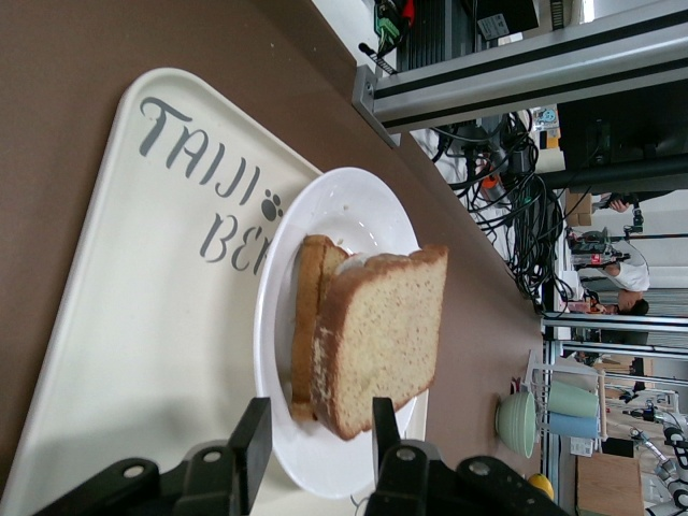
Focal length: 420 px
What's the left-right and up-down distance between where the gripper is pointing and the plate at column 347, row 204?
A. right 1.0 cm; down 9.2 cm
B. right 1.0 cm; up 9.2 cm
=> B
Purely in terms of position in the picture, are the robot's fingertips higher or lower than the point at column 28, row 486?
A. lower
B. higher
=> B
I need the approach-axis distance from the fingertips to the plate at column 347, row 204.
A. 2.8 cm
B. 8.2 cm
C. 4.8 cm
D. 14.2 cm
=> D
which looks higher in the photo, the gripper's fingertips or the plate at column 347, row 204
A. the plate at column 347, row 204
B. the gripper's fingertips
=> A
